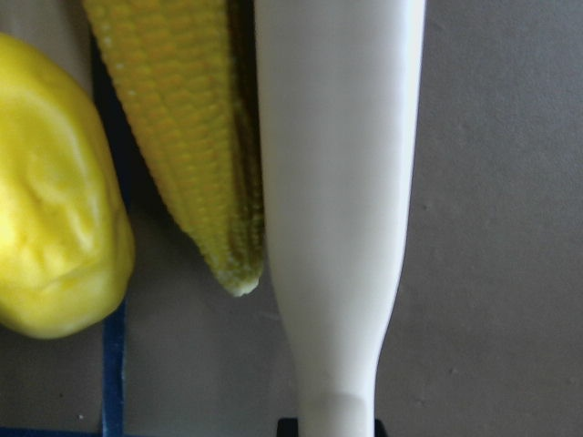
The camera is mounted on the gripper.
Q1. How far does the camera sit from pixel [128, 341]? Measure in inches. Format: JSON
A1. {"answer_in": 7.8}

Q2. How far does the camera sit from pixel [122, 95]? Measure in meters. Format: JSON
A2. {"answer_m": 0.118}

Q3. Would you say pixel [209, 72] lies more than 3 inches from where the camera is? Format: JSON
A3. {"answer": true}

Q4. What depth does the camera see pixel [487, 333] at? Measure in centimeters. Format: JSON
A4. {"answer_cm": 20.9}

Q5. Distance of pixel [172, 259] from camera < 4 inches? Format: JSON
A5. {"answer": false}

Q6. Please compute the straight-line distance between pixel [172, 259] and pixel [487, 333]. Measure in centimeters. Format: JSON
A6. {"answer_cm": 15.6}

